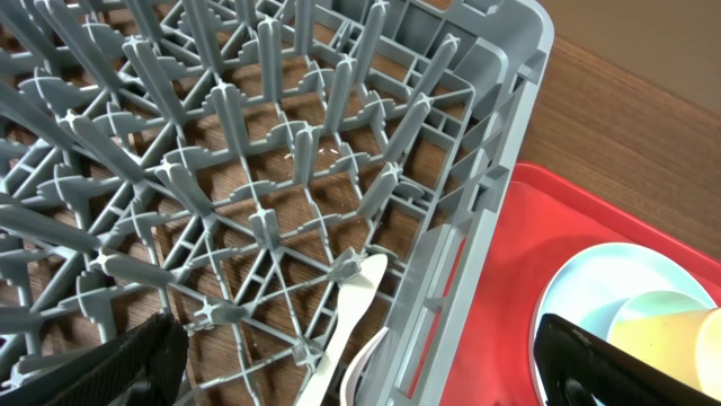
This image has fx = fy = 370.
If a robot asked for the rightmost of the spoon located at (356,293) and the yellow cup located at (671,340) picked the spoon located at (356,293), did it make a mistake?
1: yes 2: no
1: yes
For a vector drawn from the spoon located at (356,293) to the yellow cup located at (671,340) in image coordinates, does its horizontal component point left or right?
1: left 2: right
2: right
Is a right pan the correct fix for the red tray located at (557,220) being off-centre?
1: yes 2: no
1: yes
